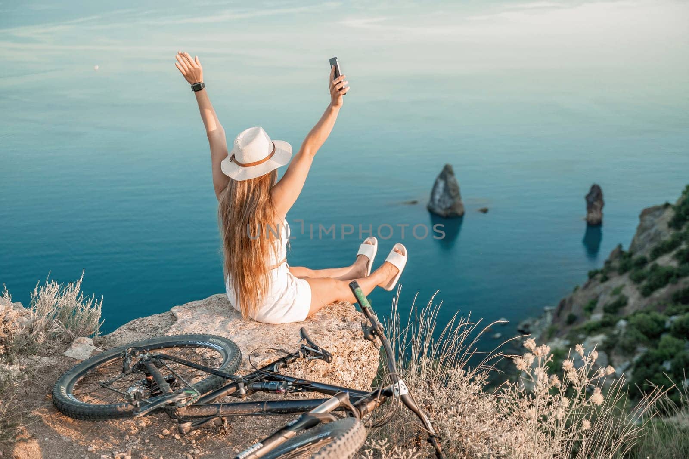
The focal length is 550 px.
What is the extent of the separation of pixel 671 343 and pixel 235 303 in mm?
28546

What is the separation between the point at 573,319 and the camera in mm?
49969

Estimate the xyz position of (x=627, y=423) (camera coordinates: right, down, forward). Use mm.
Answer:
(2085, 1436, 4090)

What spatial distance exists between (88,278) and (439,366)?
65.3 metres

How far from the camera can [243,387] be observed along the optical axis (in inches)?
115

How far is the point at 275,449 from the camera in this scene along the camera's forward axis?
7.78 ft

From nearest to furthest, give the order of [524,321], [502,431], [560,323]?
[502,431]
[560,323]
[524,321]

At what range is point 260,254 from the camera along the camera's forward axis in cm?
412

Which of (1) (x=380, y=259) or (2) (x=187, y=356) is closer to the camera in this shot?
(2) (x=187, y=356)

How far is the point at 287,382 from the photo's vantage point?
2879 millimetres

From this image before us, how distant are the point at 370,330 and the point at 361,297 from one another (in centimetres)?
16

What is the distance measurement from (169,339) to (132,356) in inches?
11.5

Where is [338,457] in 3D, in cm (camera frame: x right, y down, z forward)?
(-2, 86, 208)

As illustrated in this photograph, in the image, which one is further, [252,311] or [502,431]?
[252,311]

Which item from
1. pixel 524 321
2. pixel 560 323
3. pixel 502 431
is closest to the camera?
pixel 502 431

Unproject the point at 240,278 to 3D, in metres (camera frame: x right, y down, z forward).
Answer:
(-0.78, 0.37, 4.18)

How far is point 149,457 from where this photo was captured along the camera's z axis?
322 cm

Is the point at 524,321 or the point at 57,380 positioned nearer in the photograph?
the point at 57,380

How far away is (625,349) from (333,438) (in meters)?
33.1

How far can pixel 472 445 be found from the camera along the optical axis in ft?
11.0

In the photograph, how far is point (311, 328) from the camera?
437cm

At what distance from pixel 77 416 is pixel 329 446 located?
6.11 feet

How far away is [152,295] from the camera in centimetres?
5659
